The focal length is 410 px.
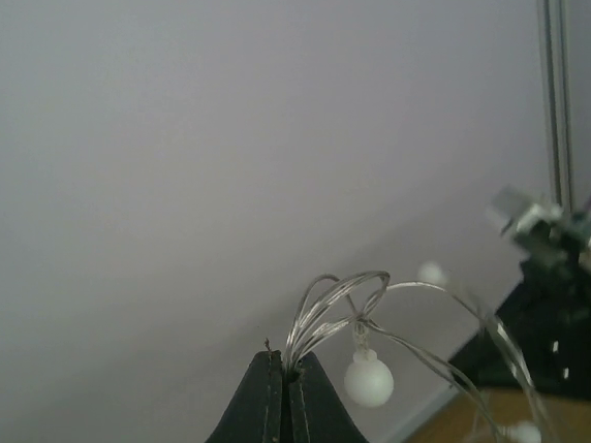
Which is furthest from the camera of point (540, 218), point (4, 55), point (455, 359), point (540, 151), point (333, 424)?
point (540, 151)

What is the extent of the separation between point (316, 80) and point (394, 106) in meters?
0.129

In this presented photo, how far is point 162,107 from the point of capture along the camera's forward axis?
408 millimetres

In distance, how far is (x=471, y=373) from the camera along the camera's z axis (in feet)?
0.859

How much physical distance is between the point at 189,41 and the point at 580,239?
0.375 m

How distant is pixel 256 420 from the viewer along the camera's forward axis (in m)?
0.062

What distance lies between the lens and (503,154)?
27.62 inches

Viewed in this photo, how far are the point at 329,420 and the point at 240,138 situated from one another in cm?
41.9

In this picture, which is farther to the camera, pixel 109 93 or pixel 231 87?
pixel 231 87

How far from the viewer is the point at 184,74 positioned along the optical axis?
0.414 m

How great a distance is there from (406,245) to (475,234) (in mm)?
164

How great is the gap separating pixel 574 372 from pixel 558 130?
656mm

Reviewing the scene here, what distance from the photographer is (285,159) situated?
0.490 meters

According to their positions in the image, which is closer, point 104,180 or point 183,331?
point 104,180

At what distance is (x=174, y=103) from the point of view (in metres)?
0.414

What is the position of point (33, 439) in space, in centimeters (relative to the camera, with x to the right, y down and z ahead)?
(-27.2, 22.7, 40.4)

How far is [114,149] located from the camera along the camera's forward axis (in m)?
0.393

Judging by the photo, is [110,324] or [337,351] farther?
[337,351]

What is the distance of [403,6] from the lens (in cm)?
53.7

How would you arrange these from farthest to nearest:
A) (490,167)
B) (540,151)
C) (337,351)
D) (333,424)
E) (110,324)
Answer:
(540,151)
(490,167)
(337,351)
(110,324)
(333,424)

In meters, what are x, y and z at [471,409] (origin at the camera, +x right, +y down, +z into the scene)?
(0.302, 0.322, 0.688)

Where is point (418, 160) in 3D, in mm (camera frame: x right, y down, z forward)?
(181, -89, 603)

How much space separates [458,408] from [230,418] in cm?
75.9
